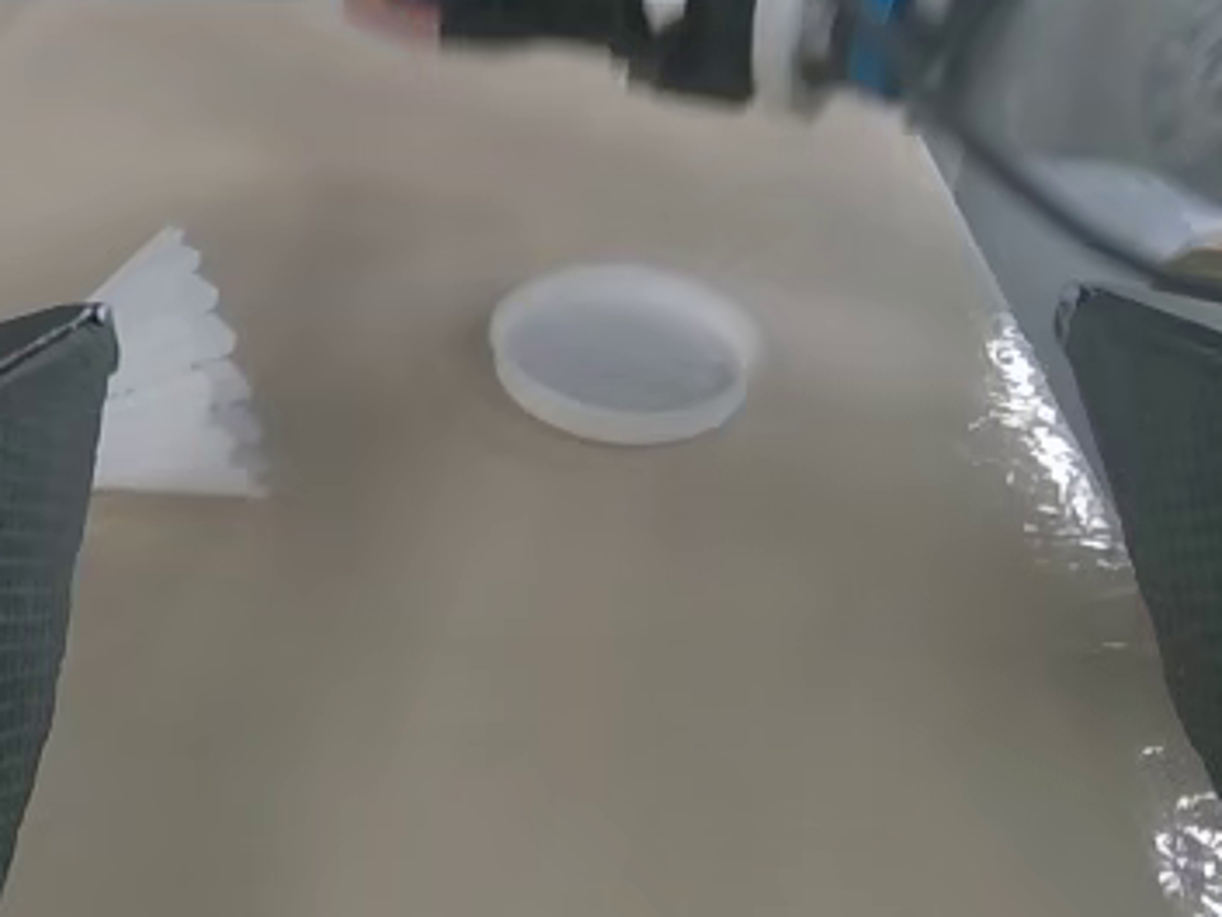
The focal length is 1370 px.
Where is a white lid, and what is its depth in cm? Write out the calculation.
Position in the image: (626, 356)
Edge pixels: (494, 354), (758, 354)
Span in the image = 758 − 494 = 264 px
Actual span ≈ 7.1 cm
Distance from the camera = focal length × actual span ÷ span in the image = 1370 × 7.1 ÷ 264 = 36.8 cm
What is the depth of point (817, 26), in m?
0.354
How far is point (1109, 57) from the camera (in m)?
0.321
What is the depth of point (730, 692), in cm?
27.3
